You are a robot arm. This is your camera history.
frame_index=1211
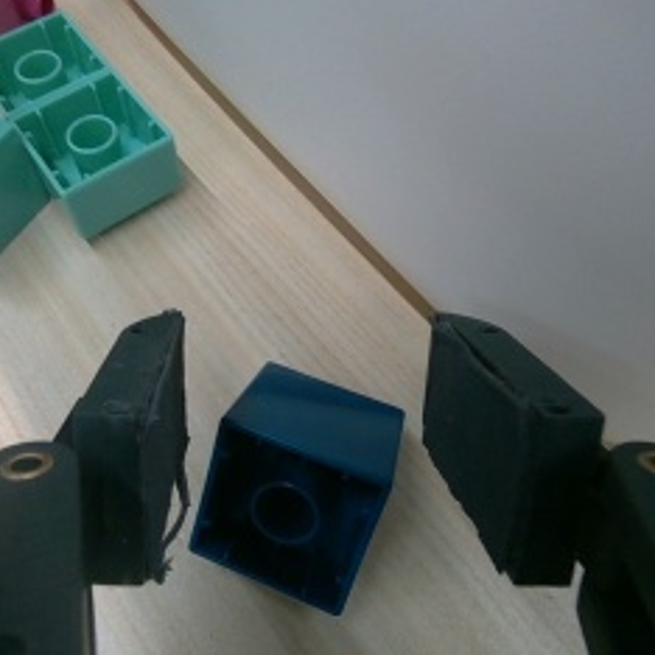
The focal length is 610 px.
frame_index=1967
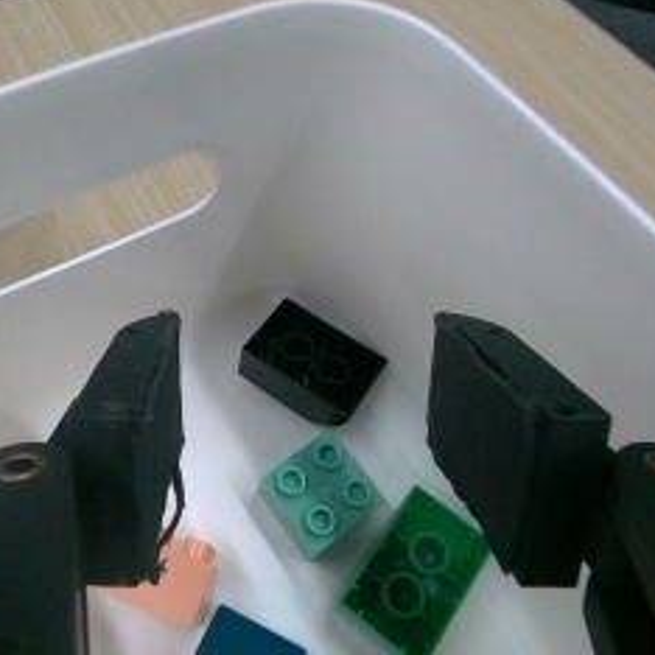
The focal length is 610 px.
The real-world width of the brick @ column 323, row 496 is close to 3.3cm.
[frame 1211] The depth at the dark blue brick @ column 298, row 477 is 11.4cm.
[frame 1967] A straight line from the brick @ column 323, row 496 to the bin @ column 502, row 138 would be 12.8cm long.
